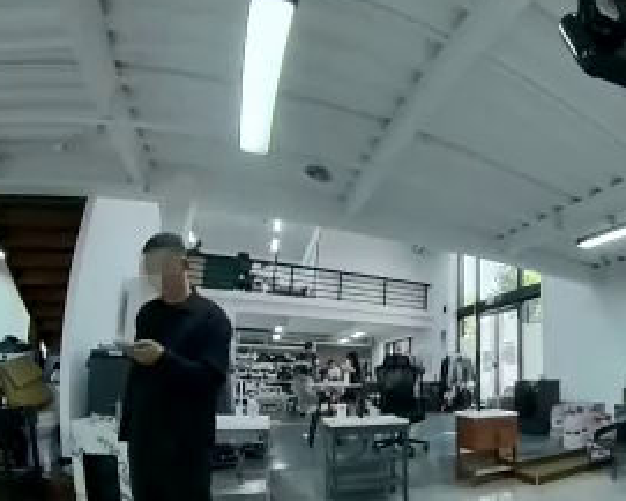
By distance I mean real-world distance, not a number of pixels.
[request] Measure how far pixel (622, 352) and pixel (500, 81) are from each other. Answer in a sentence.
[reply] Going straight from pixel (622, 352) to pixel (500, 81) covers 12.9ft.
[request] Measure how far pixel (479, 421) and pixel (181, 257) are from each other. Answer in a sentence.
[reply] Going straight from pixel (479, 421) to pixel (181, 257) covers 9.3ft.
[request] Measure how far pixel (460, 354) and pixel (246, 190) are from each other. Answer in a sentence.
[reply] Going straight from pixel (460, 354) to pixel (246, 190) covers 12.3ft.
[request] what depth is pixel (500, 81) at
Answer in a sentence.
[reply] The picture puts pixel (500, 81) at a depth of 6.2ft.
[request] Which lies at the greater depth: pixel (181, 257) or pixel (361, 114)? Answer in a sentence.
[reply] Between pixel (181, 257) and pixel (361, 114), the more distant from the lens is pixel (361, 114).
